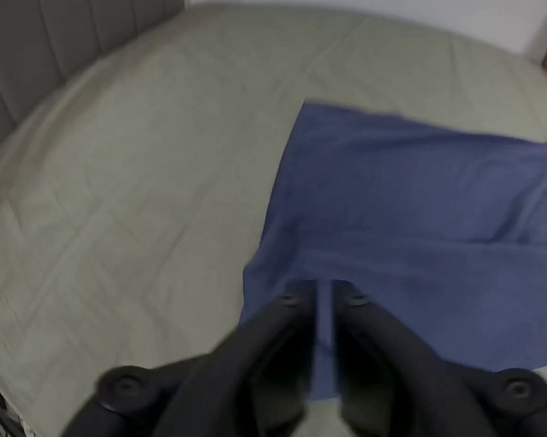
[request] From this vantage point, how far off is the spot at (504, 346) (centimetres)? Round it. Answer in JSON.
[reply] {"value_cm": 16}
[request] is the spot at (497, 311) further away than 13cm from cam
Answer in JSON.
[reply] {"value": true}
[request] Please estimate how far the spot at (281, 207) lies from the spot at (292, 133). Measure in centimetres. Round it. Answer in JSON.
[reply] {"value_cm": 11}
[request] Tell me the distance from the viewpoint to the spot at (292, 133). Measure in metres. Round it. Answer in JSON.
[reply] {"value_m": 0.32}
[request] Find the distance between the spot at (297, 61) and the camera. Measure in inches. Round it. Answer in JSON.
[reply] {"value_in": 17}
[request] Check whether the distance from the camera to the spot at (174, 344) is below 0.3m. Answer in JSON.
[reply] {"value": true}
